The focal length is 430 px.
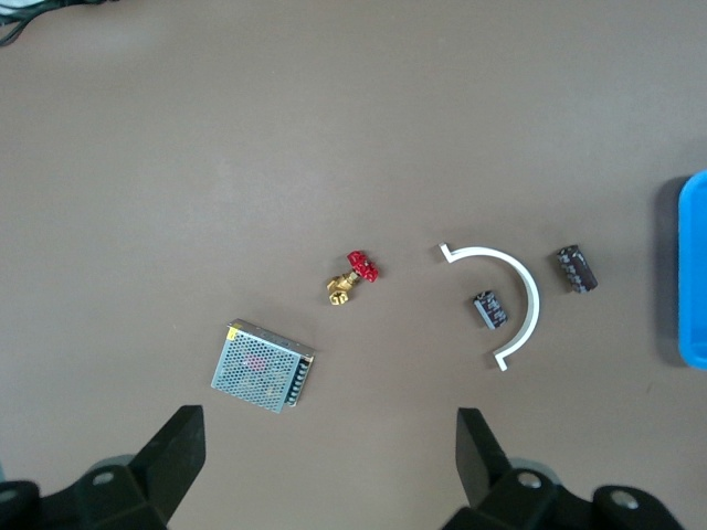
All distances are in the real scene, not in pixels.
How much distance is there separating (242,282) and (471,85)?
42.2cm

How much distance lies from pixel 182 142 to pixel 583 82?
55.5 cm

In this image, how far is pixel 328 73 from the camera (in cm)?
58.2

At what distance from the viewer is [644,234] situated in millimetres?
579

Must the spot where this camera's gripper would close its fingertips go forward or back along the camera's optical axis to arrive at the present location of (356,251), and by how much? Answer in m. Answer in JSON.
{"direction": "forward", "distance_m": 0.448}

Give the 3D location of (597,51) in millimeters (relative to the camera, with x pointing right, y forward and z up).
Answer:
(312, 552, 284)

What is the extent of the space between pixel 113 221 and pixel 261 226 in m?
0.228

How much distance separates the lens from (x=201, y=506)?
696 mm

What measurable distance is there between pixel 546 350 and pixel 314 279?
0.350 metres

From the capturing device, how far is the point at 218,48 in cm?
58.9

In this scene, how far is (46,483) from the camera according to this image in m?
0.713

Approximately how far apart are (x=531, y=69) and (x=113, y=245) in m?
0.647

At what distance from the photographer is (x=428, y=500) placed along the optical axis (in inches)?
26.06

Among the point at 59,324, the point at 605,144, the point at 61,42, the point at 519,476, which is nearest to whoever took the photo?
the point at 519,476

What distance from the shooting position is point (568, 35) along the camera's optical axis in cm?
55.2

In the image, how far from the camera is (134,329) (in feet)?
2.167

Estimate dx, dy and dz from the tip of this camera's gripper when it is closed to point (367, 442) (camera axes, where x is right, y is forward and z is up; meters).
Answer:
(0.026, 0.492, -0.203)

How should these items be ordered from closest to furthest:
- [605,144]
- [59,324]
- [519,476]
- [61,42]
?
[519,476]
[605,144]
[61,42]
[59,324]

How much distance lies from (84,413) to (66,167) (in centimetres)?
39.1

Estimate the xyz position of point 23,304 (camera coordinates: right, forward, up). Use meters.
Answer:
(-0.526, 0.669, -0.055)

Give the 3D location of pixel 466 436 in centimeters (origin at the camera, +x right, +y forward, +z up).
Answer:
(3.5, 13.7, -5.4)

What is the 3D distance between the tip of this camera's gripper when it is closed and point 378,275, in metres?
0.458

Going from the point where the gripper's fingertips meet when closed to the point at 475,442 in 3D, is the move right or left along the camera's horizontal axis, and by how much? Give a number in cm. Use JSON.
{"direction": "right", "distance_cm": 4.5}

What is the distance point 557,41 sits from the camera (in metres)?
0.553

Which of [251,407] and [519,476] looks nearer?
[519,476]

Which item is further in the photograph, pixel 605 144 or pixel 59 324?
pixel 59 324
